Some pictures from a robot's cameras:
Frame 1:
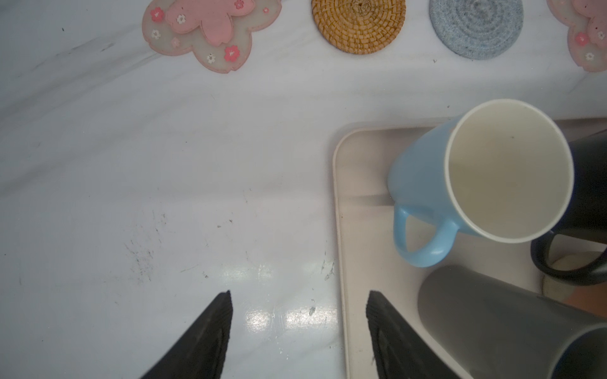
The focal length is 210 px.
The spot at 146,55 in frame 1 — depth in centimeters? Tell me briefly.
Close to 23.3 cm.
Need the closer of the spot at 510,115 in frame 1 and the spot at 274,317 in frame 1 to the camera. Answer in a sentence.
It's the spot at 510,115 in frame 1.
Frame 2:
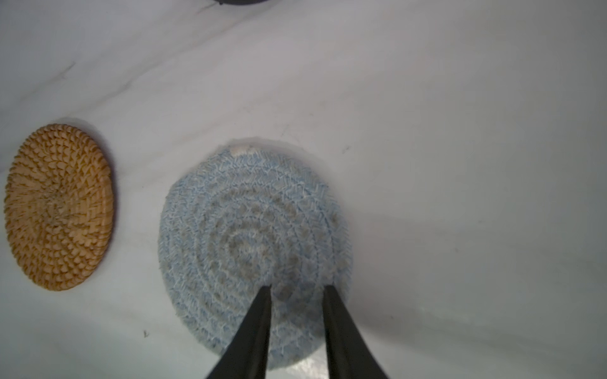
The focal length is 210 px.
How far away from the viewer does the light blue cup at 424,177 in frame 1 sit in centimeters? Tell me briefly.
14.9 cm, roughly.
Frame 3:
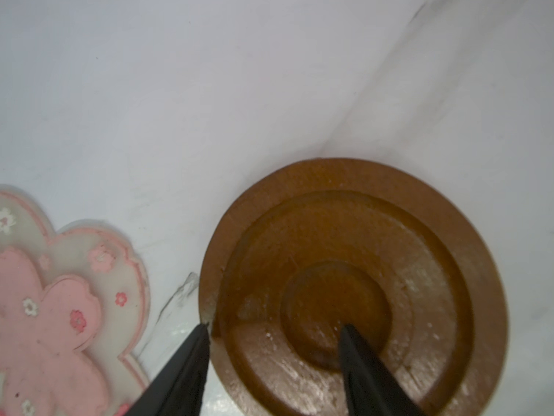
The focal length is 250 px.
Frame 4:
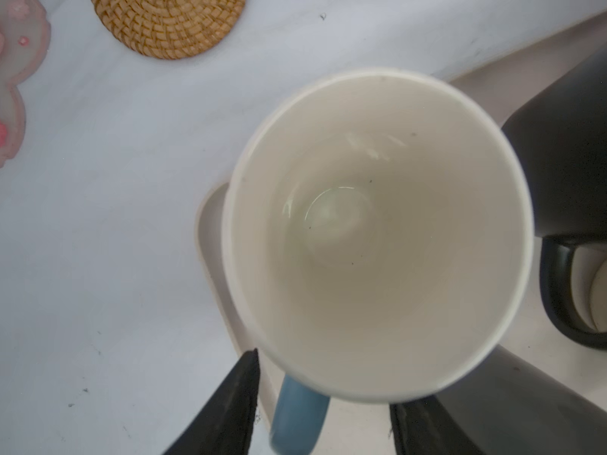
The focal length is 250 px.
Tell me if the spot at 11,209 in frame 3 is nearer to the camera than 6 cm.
no
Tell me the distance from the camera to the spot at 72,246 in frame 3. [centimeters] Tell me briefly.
About 12.5 cm.
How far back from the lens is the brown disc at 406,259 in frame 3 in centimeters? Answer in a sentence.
Its depth is about 8.9 cm.
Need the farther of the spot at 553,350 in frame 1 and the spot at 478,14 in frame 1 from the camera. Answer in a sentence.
The spot at 478,14 in frame 1 lies farther out.
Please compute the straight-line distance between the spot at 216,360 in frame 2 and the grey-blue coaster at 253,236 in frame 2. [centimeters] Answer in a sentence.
I'd say 7.2 cm.
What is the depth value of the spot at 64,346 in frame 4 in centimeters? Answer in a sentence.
Its depth is about 18.6 cm.
